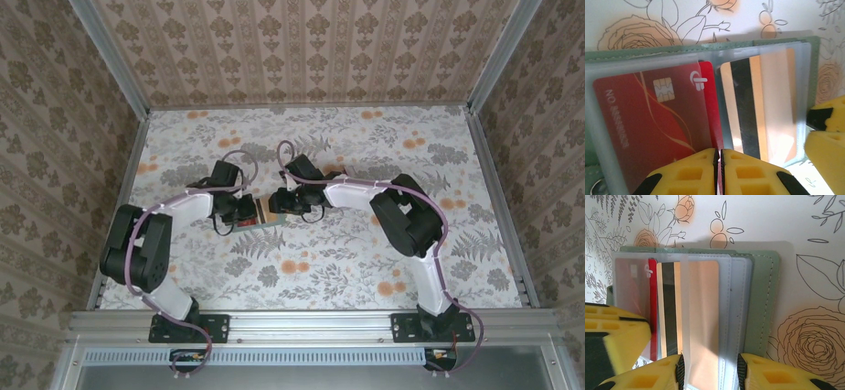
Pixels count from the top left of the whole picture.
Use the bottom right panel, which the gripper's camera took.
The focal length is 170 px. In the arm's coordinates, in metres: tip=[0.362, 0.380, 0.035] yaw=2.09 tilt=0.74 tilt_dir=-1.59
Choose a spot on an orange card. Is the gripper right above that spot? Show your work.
Orange card: at (701, 323)
Where the gripper would land: (719, 356)
Error right in the picture ≈ -0.010 m
Error up in the picture ≈ 0.018 m
Picture right, in the arm's axes = (cos(yaw), sin(yaw)) = (cos(2.09), sin(2.09)) = (-0.496, 0.868)
Picture up, in the arm's axes = (-sin(yaw), cos(yaw)) = (-0.868, -0.496)
Move = error right × picture right + error up × picture up = -0.010 × (-0.496, 0.868) + 0.018 × (-0.868, -0.496) = (-0.011, -0.018) m
Goal = tip + move = (0.362, 0.380) + (-0.011, -0.018) = (0.351, 0.362) m
Distance to move = √((-0.011)² + (-0.018)²) = 0.021 m
Lined up (within 0.02 m)? 0.021 ≥ 0.02, so no
